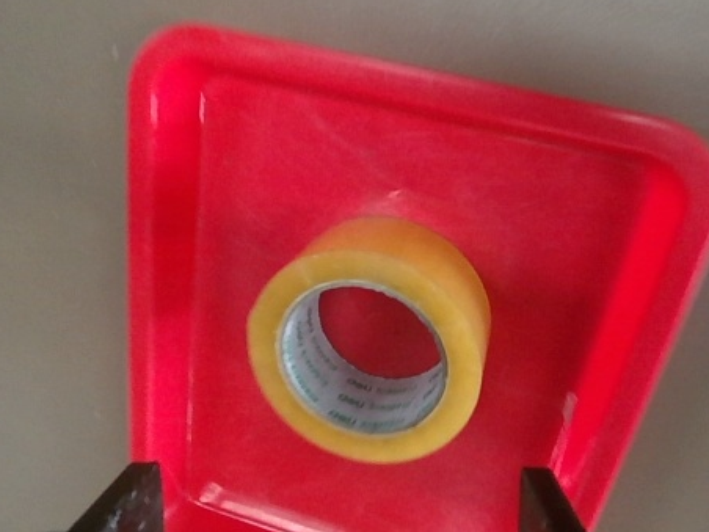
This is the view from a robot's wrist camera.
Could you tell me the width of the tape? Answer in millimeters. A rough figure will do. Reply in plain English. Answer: About 122 millimeters across.
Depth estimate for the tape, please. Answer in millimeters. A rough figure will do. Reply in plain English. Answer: The depth is 311 millimeters.
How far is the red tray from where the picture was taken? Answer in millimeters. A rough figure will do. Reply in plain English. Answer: 281 millimeters from the camera.
